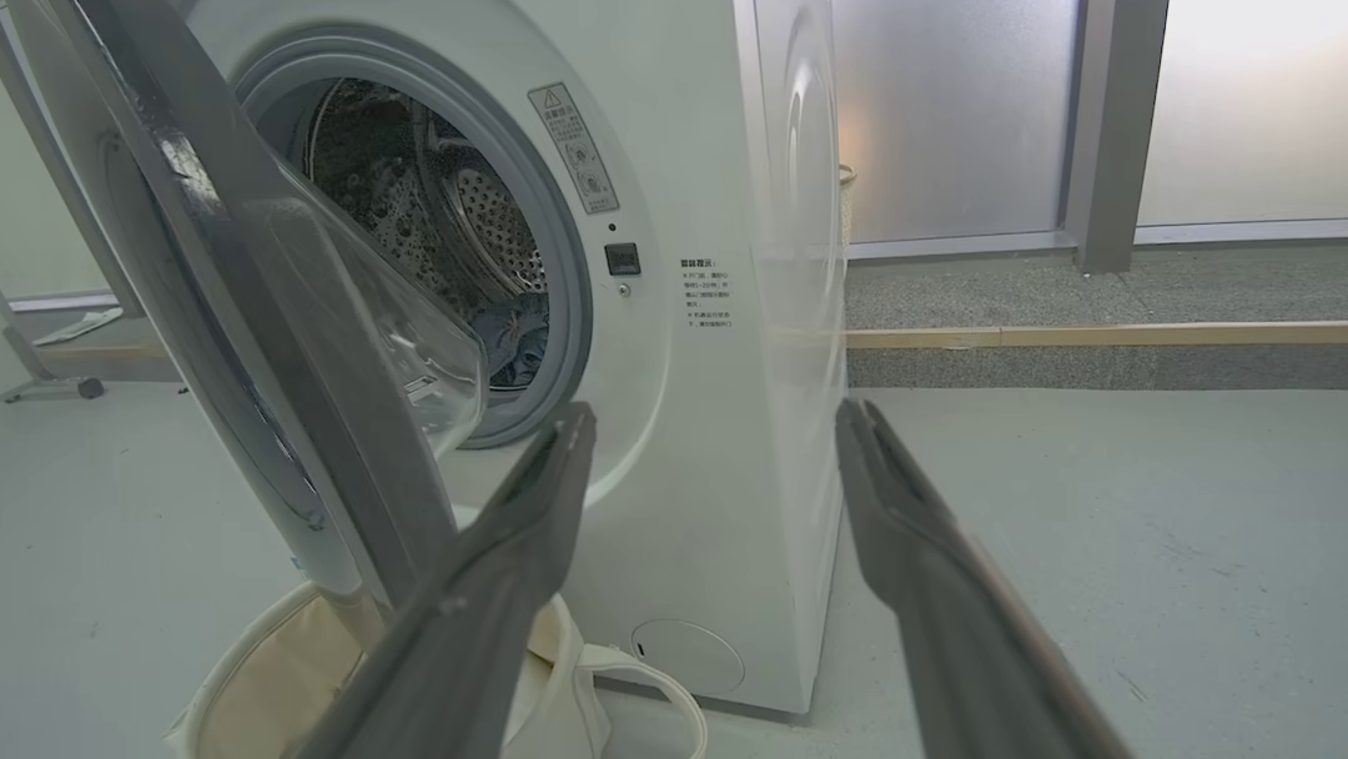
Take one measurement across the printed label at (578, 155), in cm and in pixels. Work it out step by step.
Actual span ≈ 8.4 cm
Endpoints: (545, 88), (606, 210)
Span in the image = √((606 − 545)² + (210 − 88)²) = 136 px
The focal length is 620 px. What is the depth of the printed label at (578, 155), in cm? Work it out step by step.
Distance = focal length × actual span ÷ span in the image = 620 × 8.4 ÷ 136 = 38.3 cm
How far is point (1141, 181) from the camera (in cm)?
107.3
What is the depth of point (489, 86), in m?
0.397
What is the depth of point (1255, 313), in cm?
94.9
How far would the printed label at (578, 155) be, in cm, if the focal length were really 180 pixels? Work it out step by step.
Distance = focal length × actual span ÷ span in the image = 180 × 8.4 ÷ 136 = 11.1 cm
